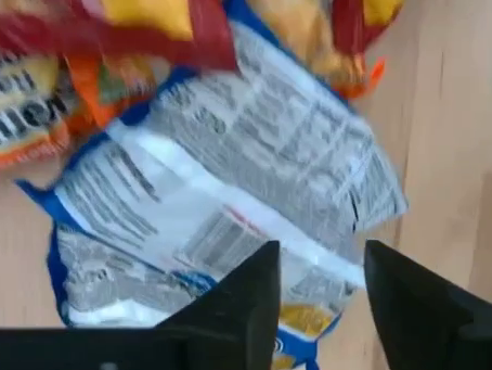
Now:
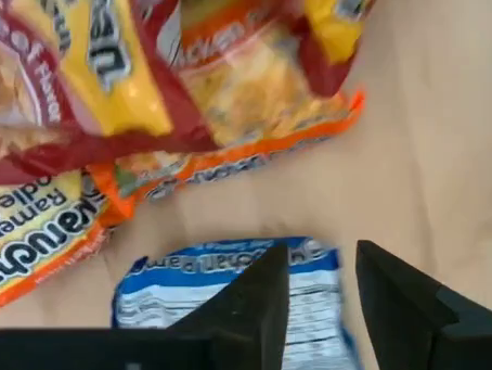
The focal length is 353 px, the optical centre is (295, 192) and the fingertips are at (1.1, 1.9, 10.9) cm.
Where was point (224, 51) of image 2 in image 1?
out of view
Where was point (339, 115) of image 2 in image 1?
[355, 80]
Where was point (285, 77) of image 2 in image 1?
[314, 22]
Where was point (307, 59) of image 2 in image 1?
[342, 9]
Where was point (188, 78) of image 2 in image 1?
out of view
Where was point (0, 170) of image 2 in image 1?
out of view
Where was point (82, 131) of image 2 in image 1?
[81, 7]
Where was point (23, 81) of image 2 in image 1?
out of view
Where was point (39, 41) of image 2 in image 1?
out of view
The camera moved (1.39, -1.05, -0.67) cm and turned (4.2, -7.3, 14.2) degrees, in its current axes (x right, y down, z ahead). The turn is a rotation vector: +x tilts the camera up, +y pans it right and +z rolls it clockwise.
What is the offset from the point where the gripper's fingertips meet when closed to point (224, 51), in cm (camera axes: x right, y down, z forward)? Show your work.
Match in image 1: out of view, so can't triangulate
Estimated depth ≈ 14.9 cm
Right of the camera = (x − centre x) × depth ÷ focal length = (224 − 295) × 14.9 ÷ 353 = -3.0 cm
Down from the camera = (y − centre y) × depth ÷ focal length = (51 − 192) × 14.9 ÷ 353 = -6.0 cm
Offset = (right, down, depth) − fingertips = (-3.0, -6.0, 14.9) − (1.1, 1.9, 10.9) = (-4.1, -7.9, 4.0) cm
Is that point where the fingertips would close? no
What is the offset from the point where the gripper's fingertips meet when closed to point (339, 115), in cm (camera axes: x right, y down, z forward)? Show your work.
Match in image 1: (355, 80)
Lens distortion: small
Corrected for the turn = (355, 80) rotated by (-4.2, 7.3, -14.2) degrees = (374, 88)
Disparity in x = 374 − 339 = 35 px
Pixels from centre = 374 − 295 = 79 px
Depth = (focal length × move right − pixels from centre × move ahead) ÷ disparity = (353 × 1.39 − 79 × (-0.67)) ÷ 35 = (490.67 − (-52.93)) ÷ 35 = 543.6 ÷ 35 = 15.5 cm
Right of the camera = (x − centre x) × depth ÷ focal length = (339 − 295) × 15.5 ÷ 353 = 1.9 cm
Down from the camera = (y − centre y) × depth ÷ focal length = (115 − 192) × 15.5 ÷ 353 = -3.4 cm
Offset = (right, down, depth) − fingertips = (1.9, -3.4, 15.5) − (1.1, 1.9, 10.9) = (0.8, -5.3, 4.6) cm
Is that point where the fingertips would close? no
